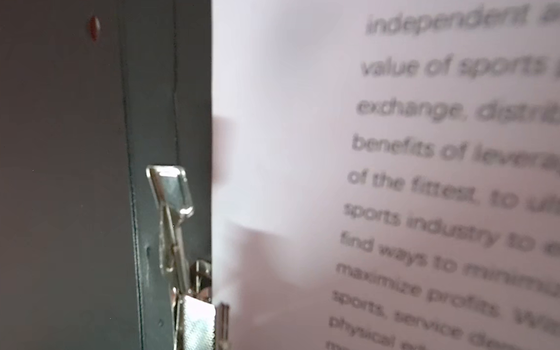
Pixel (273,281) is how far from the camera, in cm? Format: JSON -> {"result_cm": 9.0}
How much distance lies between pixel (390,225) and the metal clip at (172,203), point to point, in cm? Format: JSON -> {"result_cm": 6.1}
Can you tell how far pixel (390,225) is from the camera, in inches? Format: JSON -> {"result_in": 2.9}
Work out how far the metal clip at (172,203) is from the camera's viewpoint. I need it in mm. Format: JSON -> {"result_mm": 98}
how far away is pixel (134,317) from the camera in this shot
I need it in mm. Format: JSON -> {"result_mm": 119}
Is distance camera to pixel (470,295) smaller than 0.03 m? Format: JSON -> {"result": false}
